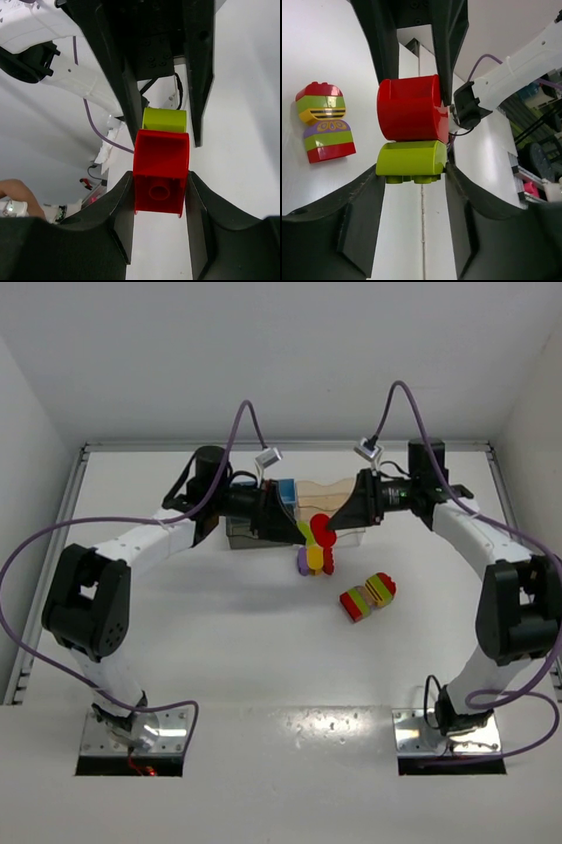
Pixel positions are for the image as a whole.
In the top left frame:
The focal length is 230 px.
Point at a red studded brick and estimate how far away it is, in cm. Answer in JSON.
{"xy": [161, 172], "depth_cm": 13.3}
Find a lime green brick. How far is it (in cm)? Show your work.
Position in the image: (164, 119)
Opposite edges: (143, 118), (186, 121)
Size in the image = √((186 − 143)² + (121 − 118)²) = 43 px
Real size ≈ 3.1 cm
Distance = focal length × real size ÷ size in the image = 230 × 3.1 ÷ 43 = 16.6 cm
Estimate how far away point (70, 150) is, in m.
1.44
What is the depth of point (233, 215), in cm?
7.8
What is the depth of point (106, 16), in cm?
14.4
